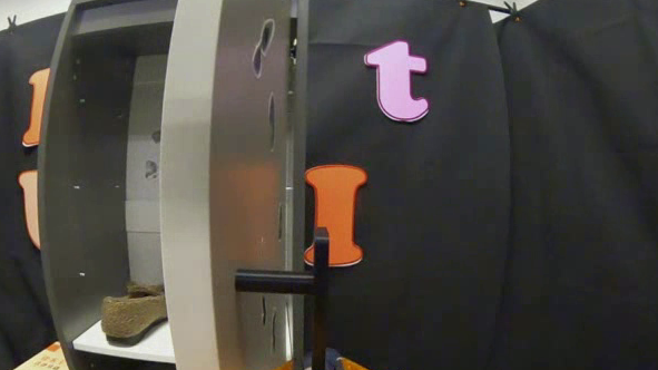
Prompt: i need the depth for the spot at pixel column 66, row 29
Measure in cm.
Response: Roughly 40.8 cm

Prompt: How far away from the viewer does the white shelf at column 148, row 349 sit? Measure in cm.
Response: Roughly 42.0 cm

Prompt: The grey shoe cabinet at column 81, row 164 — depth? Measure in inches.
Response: Roughly 20.0 in

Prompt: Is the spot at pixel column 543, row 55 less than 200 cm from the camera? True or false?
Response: True

